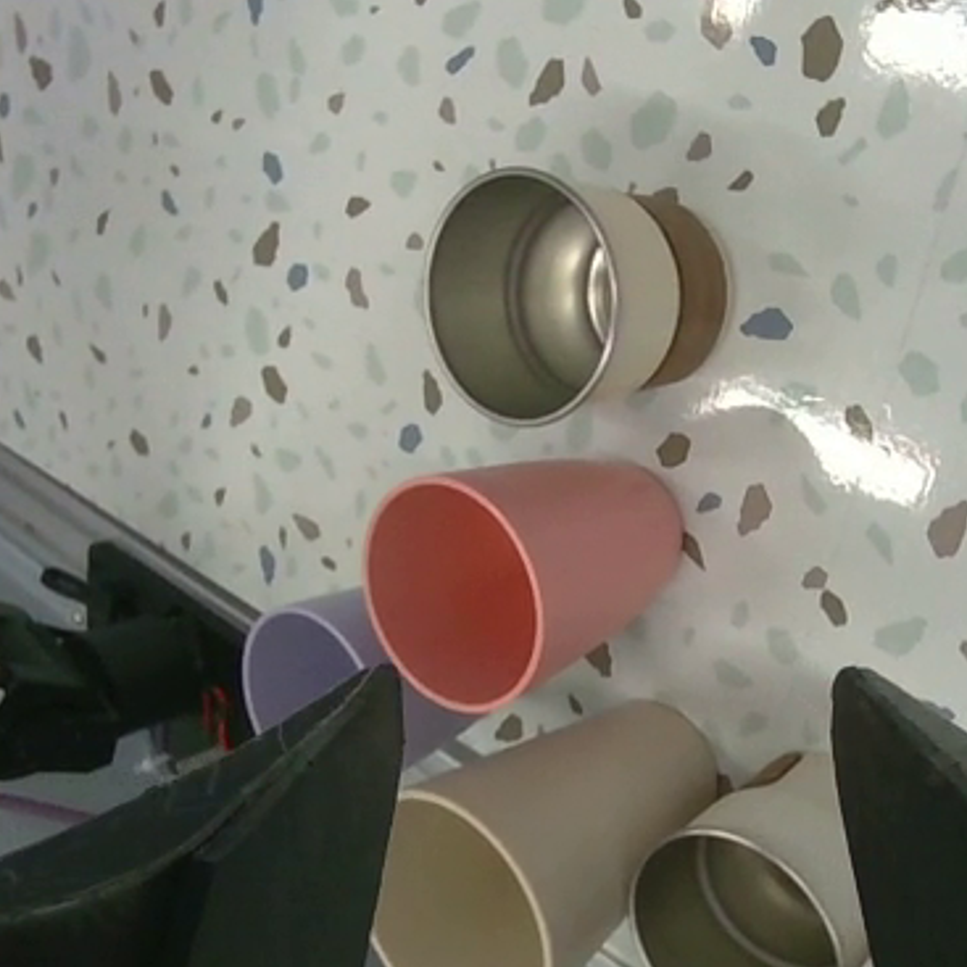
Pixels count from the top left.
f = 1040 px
### For a 6 cm opening, is the coral-red cup narrow enough? Return a boolean.
False

### How long is the coral-red cup physically, in centimetres?
11.2

### What's the depth to the coral-red cup, in centimetres?
37.1

